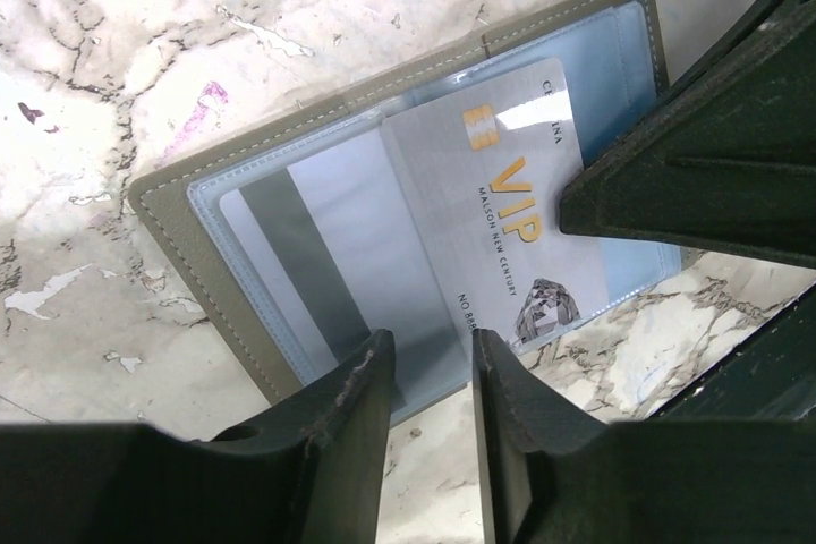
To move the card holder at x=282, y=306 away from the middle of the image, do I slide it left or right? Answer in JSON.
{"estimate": "left"}
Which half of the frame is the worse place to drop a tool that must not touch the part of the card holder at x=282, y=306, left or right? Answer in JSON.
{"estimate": "left"}
